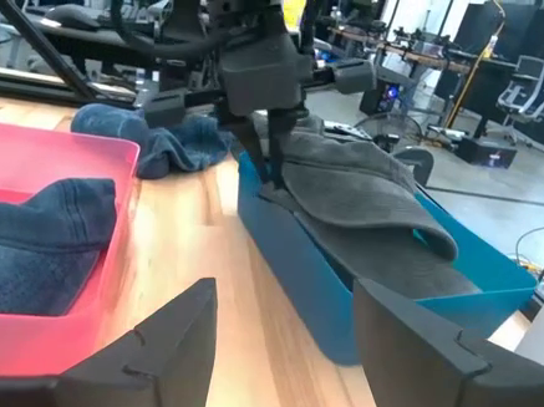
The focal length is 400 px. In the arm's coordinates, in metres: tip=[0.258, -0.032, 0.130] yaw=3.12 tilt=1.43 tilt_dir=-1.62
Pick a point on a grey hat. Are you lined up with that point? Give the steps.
Grey hat: at (355, 187)
Where the gripper would land if lowered straight down: below the image
Error right in the image ≈ 0.081 m
Error up in the image ≈ 0.208 m
Image right, in the arm's axes = (cos(yaw), sin(yaw)) = (cos(3.12), sin(3.12)) = (-1.000, 0.022)
Image up, in the arm's axes = (-sin(yaw), cos(yaw)) = (-0.022, -1.000)
Move = error right × image right + error up × image up = 0.081 × (-1.000, 0.022) + 0.208 × (-0.022, -1.000) = (-0.086, -0.206) m
New position = tip + move = (0.258, -0.032) + (-0.086, -0.206) = (0.172, -0.238) m
Length of the move = √((-0.086)² + (-0.206)²) = 0.223 m
Lined up (within 0.02 m)? 0.223 ≥ 0.02, so no
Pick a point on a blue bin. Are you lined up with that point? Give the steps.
Blue bin: at (324, 301)
Where the gripper would land if lowered straight down: below the image
Error right in the image ≈ 0.060 m
Error up in the image ≈ 0.131 m
Image right, in the arm's axes = (cos(yaw), sin(yaw)) = (cos(3.12), sin(3.12)) = (-1.000, 0.022)
Image up, in the arm's axes = (-sin(yaw), cos(yaw)) = (-0.022, -1.000)
Move = error right × image right + error up × image up = 0.060 × (-1.000, 0.022) + 0.131 × (-0.022, -1.000) = (-0.063, -0.130) m
New position = tip + move = (0.258, -0.032) + (-0.063, -0.130) = (0.195, -0.162) m
Length of the move = √((-0.063)² + (-0.130)²) = 0.144 m
Lined up (within 0.02 m)? 0.144 ≥ 0.02, so no
